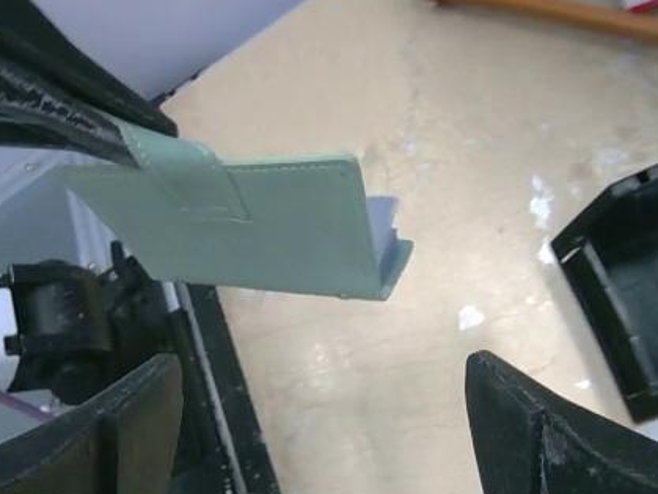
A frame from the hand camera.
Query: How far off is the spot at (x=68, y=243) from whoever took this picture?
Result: approximately 612 mm
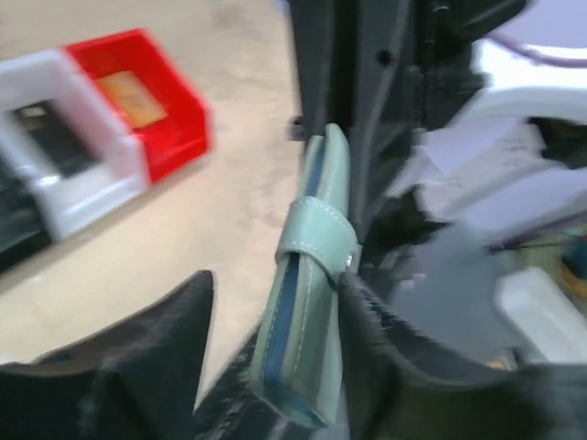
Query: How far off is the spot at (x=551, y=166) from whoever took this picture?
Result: approximately 482 mm
